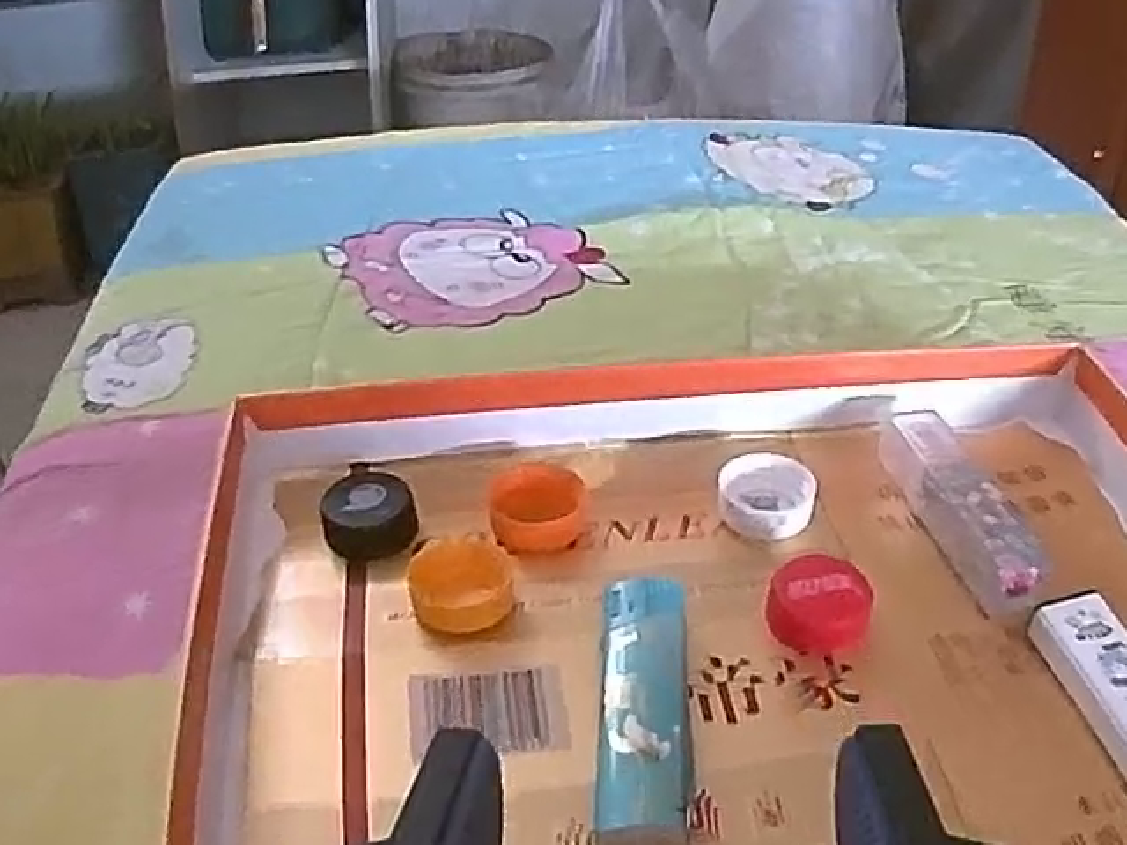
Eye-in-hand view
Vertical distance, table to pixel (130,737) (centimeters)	0.0
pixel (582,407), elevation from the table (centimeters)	1.9
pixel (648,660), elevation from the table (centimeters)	1.6
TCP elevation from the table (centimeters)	11.6
